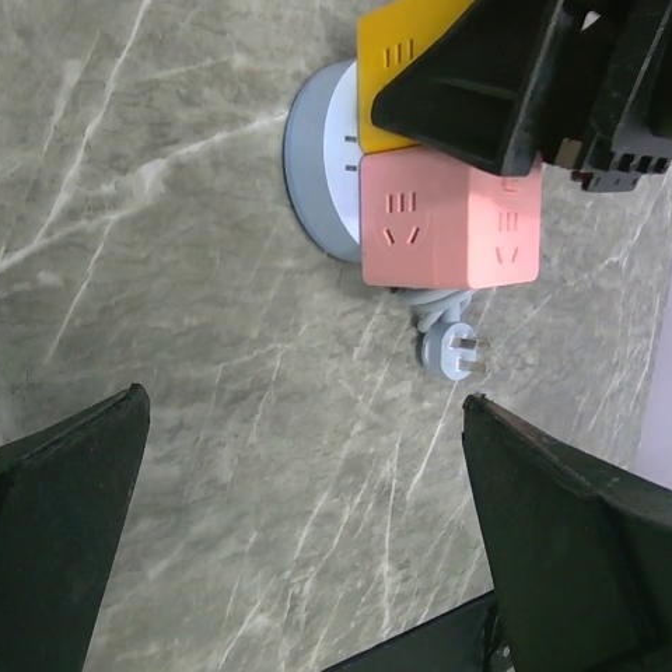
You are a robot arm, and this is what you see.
State the distance between the gripper fingertips and the yellow cube seen at (398, 31).
Answer: 163 mm.
how far away is the pink socket cube seen at (447, 224) from the camera in this shot
Answer: 219 mm.
What's the spacing between the jaw tips and the small grey plug seen at (454, 350)?
Answer: 210 mm.
Is the tool tip left of the pink socket cube seen at (447, 224)?
Answer: Yes.
